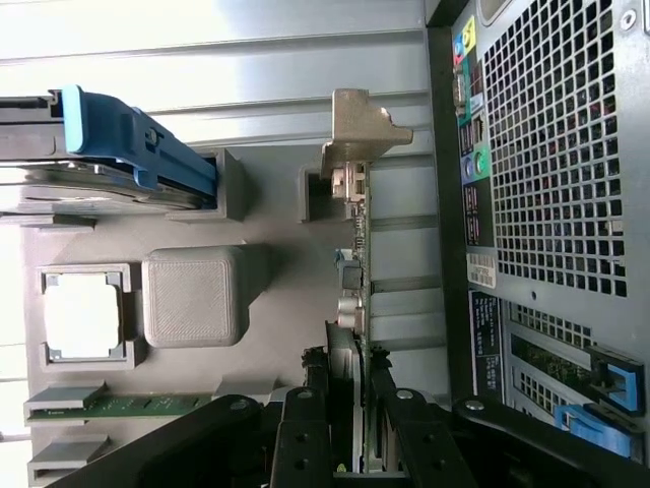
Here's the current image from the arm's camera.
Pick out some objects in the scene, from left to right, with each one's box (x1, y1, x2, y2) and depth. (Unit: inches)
hard drive: [0, 160, 203, 216], 4.6 in
gray mesh box: [143, 245, 269, 348], 4.5 in

